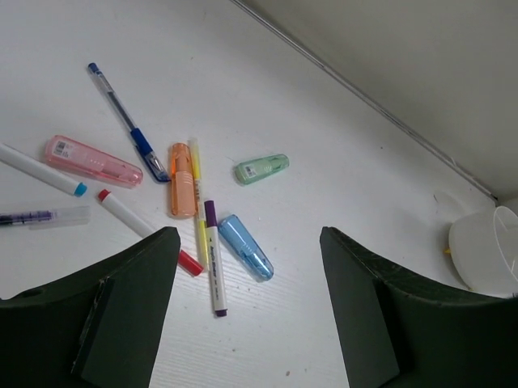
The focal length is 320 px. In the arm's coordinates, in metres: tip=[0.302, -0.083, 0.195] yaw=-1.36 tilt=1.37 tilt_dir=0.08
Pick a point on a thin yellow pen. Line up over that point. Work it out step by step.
Thin yellow pen: at (193, 143)
Where the gripper would land: (148, 290)
Error right in the picture ≈ 0.025 m
Error up in the picture ≈ 0.168 m
Picture right, in the arm's axes = (cos(yaw), sin(yaw)) = (cos(-1.36), sin(-1.36)) = (0.209, -0.978)
Picture up, in the arm's axes = (-sin(yaw), cos(yaw)) = (0.978, 0.209)
Move = error right × picture right + error up × picture up = 0.025 × (0.209, -0.978) + 0.168 × (0.978, 0.209) = (0.170, 0.011) m
New position = tip + move = (0.302, -0.083) + (0.170, 0.011) = (0.472, -0.072) m
Length of the move = √(0.170² + 0.011²) = 0.170 m
Already lined up (within 0.02 m)? 0.170 ≥ 0.02, so no
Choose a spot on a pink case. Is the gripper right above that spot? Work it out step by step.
Pink case: at (67, 153)
Where the gripper would land: (148, 290)
Error right in the picture ≈ -0.091 m
Error up in the picture ≈ 0.109 m
Picture right, in the arm's axes = (cos(yaw), sin(yaw)) = (cos(-1.36), sin(-1.36)) = (0.209, -0.978)
Picture up, in the arm's axes = (-sin(yaw), cos(yaw)) = (0.978, 0.209)
Move = error right × picture right + error up × picture up = -0.091 × (0.209, -0.978) + 0.109 × (0.978, 0.209) = (0.088, 0.112) m
New position = tip + move = (0.302, -0.083) + (0.088, 0.112) = (0.390, 0.029) m
Length of the move = √(0.088² + 0.112²) = 0.142 m
Lined up (within 0.02 m)? 0.142 ≥ 0.02, so no
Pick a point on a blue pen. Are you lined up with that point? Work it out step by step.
Blue pen: at (142, 145)
Where the gripper would land: (148, 290)
Error right in the picture ≈ -0.030 m
Error up in the picture ≈ 0.141 m
Picture right, in the arm's axes = (cos(yaw), sin(yaw)) = (cos(-1.36), sin(-1.36)) = (0.209, -0.978)
Picture up, in the arm's axes = (-sin(yaw), cos(yaw)) = (0.978, 0.209)
Move = error right × picture right + error up × picture up = -0.030 × (0.209, -0.978) + 0.141 × (0.978, 0.209) = (0.132, 0.059) m
New position = tip + move = (0.302, -0.083) + (0.132, 0.059) = (0.434, -0.024) m
Length of the move = √(0.132² + 0.059²) = 0.145 m
Lined up (within 0.02 m)? 0.145 ≥ 0.02, so no
